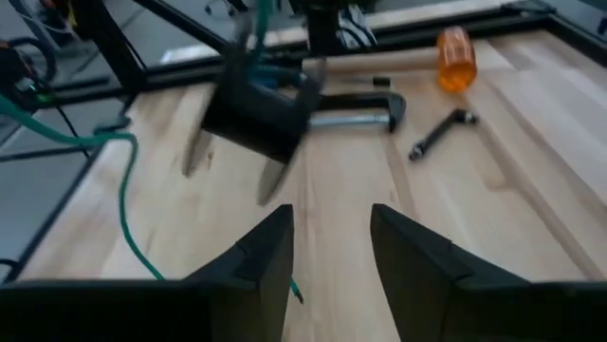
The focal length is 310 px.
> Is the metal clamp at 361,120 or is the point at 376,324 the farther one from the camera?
metal clamp at 361,120
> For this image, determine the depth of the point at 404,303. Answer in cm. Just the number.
7.9
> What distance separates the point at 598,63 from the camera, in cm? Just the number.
41.9
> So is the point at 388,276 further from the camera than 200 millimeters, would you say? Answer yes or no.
no
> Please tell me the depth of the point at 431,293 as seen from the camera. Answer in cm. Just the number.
6.6
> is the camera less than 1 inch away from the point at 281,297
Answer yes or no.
no
